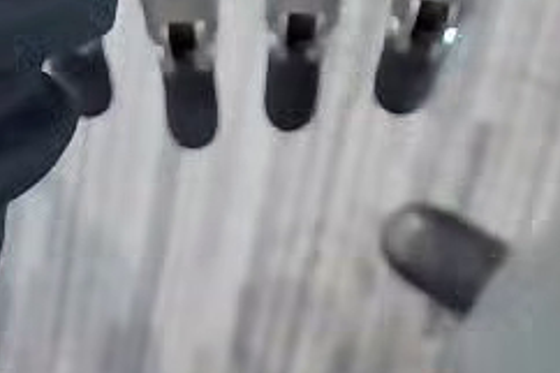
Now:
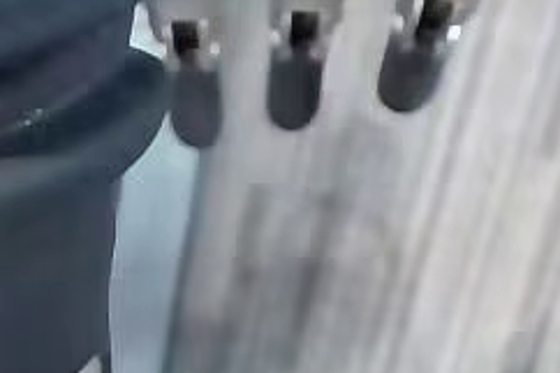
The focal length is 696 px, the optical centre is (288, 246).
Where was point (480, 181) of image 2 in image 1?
hidden
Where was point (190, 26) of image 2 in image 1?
on the gripper
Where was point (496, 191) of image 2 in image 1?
hidden
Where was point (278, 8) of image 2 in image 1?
on the gripper
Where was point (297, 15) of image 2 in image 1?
on the gripper
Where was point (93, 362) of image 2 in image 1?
on the gripper
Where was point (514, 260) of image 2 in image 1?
hidden
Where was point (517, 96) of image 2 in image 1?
out of view
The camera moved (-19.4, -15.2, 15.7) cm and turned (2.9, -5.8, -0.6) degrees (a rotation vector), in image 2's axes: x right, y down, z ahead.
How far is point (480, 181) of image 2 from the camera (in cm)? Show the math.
Same point in image 1: hidden, so can't triangulate
Estimated depth ≈ 55.7 cm
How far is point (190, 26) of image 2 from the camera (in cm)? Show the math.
Same point in image 1: it moves with the camera, so can't triangulate
Estimated depth ≈ 13.9 cm
